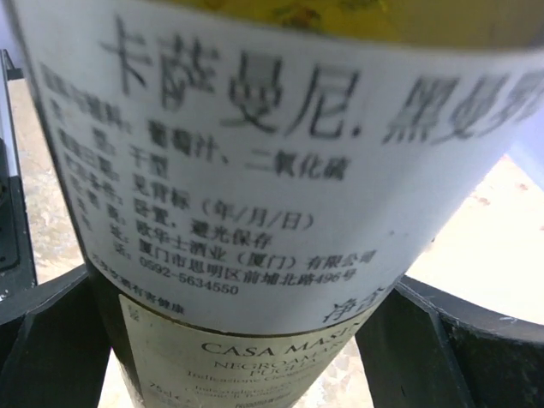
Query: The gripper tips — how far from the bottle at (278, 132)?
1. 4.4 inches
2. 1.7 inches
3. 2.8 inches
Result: 1
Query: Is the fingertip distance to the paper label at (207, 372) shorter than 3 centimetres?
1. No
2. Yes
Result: 1
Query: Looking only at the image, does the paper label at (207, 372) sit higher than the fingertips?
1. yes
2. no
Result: 2
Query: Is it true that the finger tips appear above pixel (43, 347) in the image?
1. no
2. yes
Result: 2
